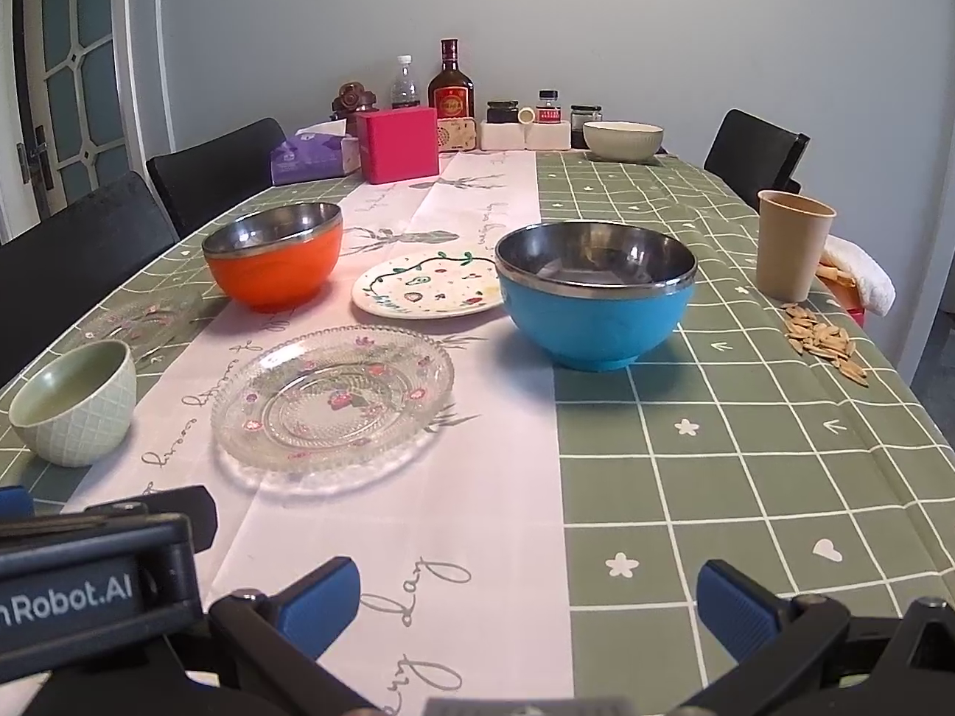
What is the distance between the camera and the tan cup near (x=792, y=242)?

41.2 centimetres

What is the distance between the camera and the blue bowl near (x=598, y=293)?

28.5 centimetres

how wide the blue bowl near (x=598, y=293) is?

10.8 centimetres

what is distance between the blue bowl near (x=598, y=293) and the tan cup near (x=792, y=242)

24.1 centimetres

